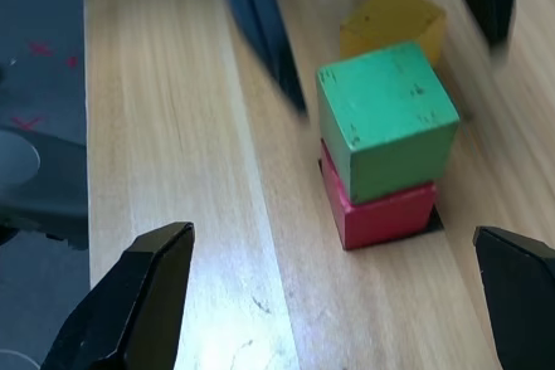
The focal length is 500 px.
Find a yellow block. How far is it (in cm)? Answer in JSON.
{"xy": [395, 16], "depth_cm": 25.4}
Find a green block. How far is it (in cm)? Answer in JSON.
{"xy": [388, 111], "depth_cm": 18.0}
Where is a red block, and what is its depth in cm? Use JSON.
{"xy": [402, 214], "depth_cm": 21.7}
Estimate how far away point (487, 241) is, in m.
0.122
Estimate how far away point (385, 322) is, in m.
0.219
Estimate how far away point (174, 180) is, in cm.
26.2
